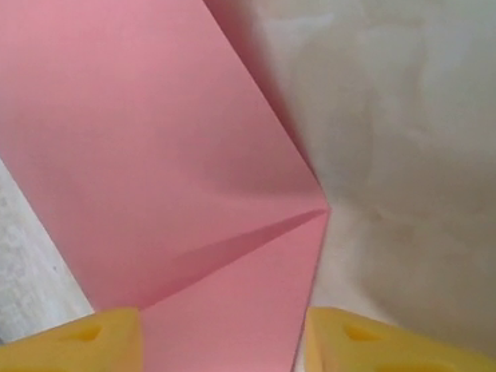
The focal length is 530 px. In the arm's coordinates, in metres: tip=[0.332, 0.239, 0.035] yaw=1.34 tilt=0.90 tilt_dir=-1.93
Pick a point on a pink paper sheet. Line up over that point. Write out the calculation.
Pink paper sheet: at (213, 254)
Where the gripper would land: (313, 281)
Offset right in the image ≈ -0.023 m
Offset up in the image ≈ -0.002 m
Image right, in the arm's axes = (cos(yaw), sin(yaw)) = (cos(1.34), sin(1.34)) = (0.229, 0.973)
Image up, in the arm's axes = (-sin(yaw), cos(yaw)) = (-0.973, 0.229)
Move = offset right * image right + offset up * image up = -0.023 * (0.229, 0.973) + (-0.002) * (-0.973, 0.229) = (-0.003, -0.023) m
Goal = tip + move = (0.332, 0.239) + (-0.003, -0.023) = (0.329, 0.216) m
Length of the move = sqrt((-0.003)^2 + (-0.023)^2) = 0.023 m
Lined up already (within 0.02 m)? 0.023 >= 0.02, so no
